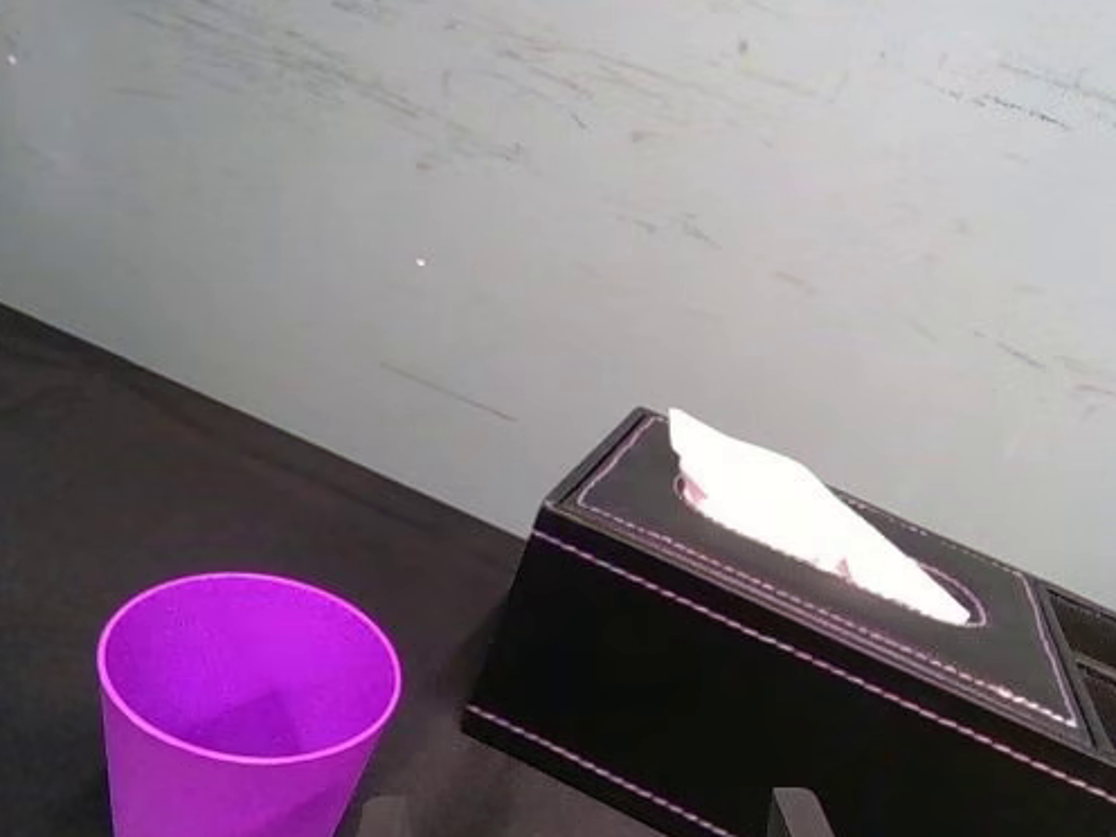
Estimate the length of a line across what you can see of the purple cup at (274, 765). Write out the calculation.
Actual size ≈ 5.5 cm
Endpoints: (108, 781), (368, 757)
Size in pixels = √((368 - 108)² + (781 - 757)²) = 261 px
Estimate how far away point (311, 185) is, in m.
0.69
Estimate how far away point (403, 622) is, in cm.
35.8
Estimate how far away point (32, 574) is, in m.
0.31
